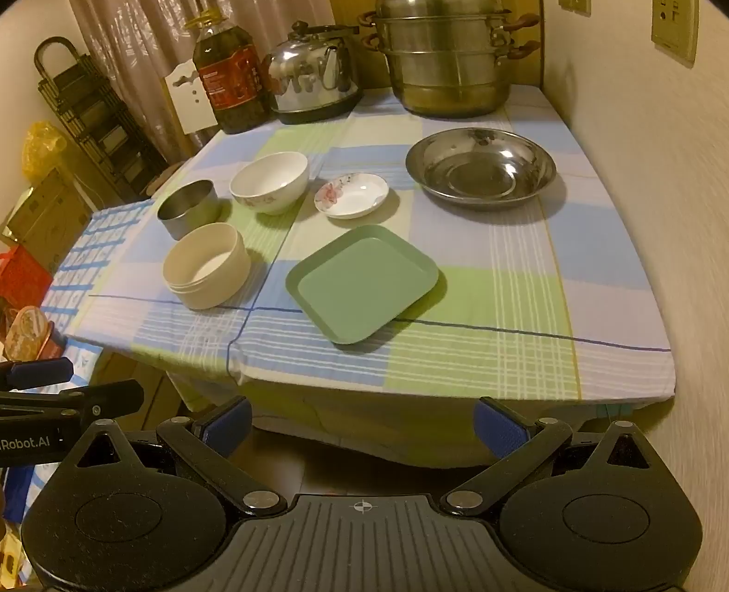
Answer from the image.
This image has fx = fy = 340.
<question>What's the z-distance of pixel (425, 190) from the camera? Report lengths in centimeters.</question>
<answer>46.6</answer>
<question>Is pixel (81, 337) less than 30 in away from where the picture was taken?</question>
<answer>Yes</answer>
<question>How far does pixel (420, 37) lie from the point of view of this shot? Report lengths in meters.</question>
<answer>0.490</answer>
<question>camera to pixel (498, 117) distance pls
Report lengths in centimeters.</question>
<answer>59.1</answer>
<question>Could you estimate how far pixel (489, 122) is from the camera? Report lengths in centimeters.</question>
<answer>58.3</answer>
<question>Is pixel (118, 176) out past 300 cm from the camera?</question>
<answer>No</answer>
